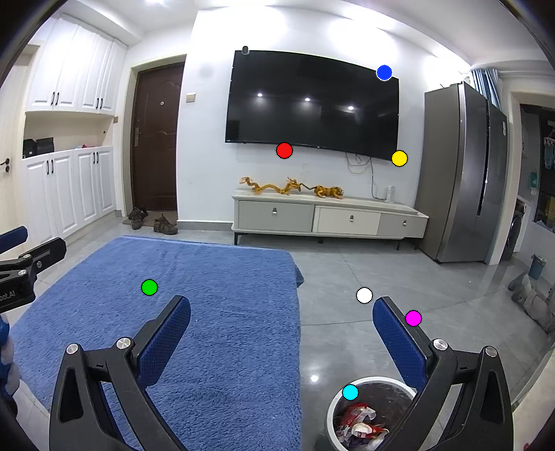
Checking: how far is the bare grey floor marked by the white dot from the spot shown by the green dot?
1.13 m
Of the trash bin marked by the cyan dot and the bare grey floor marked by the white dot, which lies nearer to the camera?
the trash bin
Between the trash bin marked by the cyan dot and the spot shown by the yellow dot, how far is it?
2.07 m
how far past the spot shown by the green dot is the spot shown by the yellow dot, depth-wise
1.41 m
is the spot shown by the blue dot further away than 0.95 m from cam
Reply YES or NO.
YES
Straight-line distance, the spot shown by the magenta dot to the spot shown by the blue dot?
2.14 m
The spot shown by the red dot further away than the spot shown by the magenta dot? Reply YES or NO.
YES
